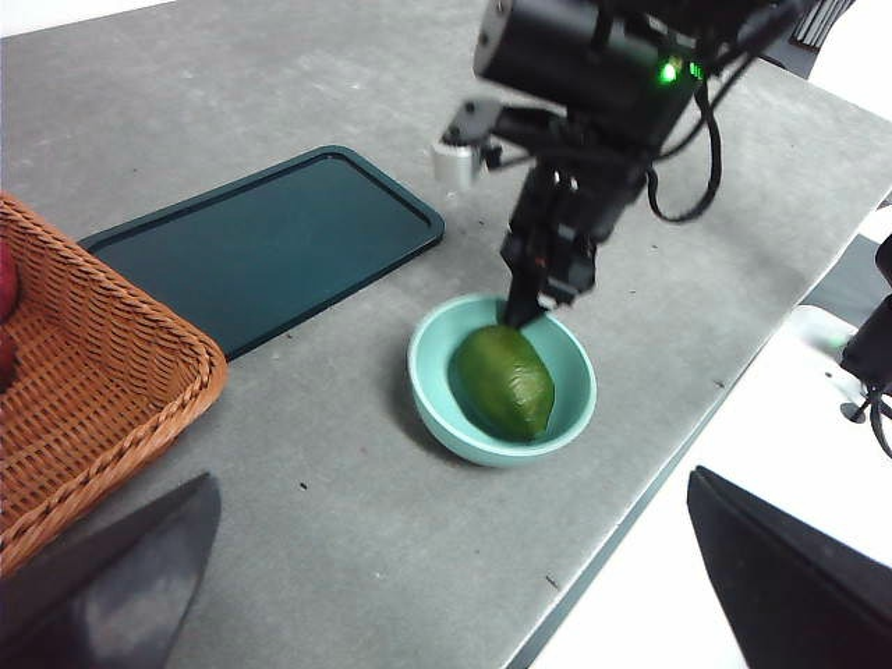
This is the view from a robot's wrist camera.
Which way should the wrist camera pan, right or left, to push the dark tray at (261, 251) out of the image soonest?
right
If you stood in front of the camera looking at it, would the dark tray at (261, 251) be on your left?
no
